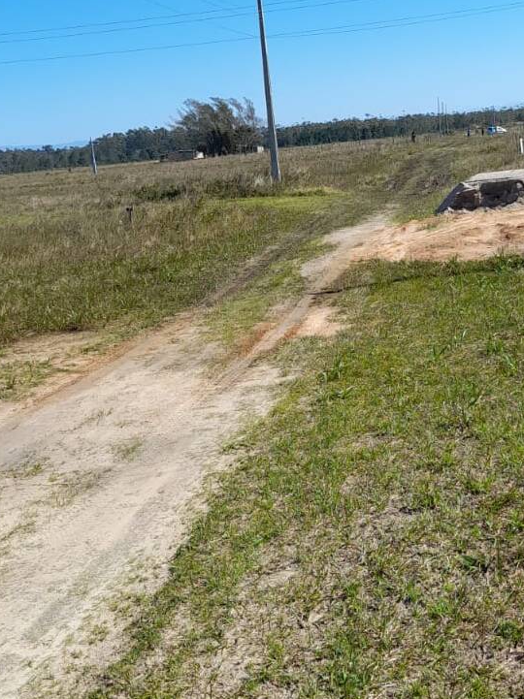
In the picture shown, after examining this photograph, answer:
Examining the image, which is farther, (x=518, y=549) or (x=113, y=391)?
(x=113, y=391)

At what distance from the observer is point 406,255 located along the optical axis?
14.5 meters

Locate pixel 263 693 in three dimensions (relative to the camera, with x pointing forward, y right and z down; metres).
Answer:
(3.44, 0.02, 1.28)

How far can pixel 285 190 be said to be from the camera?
3111 cm

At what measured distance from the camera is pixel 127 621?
410cm

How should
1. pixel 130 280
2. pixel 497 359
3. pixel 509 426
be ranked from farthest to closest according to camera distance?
pixel 130 280 > pixel 497 359 > pixel 509 426

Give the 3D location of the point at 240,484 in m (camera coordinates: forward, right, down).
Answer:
(5.63, -0.13, 0.83)

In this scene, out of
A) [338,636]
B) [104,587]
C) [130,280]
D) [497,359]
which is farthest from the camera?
[130,280]

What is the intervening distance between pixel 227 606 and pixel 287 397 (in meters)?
3.46

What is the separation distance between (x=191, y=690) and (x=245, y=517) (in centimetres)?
162

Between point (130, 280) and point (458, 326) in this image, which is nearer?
point (458, 326)

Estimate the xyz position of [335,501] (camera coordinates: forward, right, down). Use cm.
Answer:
(506, 43, 86)

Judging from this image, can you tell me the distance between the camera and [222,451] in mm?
6354

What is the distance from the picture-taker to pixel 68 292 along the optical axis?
13.4m

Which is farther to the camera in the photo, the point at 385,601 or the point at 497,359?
the point at 497,359

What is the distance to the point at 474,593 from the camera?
386cm

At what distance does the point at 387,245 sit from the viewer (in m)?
15.9

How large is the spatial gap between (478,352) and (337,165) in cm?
4048

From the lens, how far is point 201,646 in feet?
12.5

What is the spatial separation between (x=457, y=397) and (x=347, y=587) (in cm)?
276

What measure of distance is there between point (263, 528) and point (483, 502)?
120cm

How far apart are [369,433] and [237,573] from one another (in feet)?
6.61

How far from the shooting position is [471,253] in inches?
543
